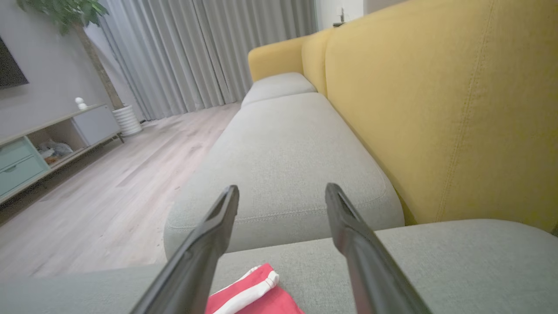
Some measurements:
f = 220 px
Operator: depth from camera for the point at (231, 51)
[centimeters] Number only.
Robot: 304.9
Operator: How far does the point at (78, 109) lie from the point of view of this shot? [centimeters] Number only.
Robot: 242.2
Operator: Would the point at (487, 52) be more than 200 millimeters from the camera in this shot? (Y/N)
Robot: Y
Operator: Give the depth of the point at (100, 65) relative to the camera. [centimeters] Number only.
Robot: 253.1
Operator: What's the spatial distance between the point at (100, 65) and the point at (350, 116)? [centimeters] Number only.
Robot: 316.6
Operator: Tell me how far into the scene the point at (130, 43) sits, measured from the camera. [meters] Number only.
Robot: 2.973
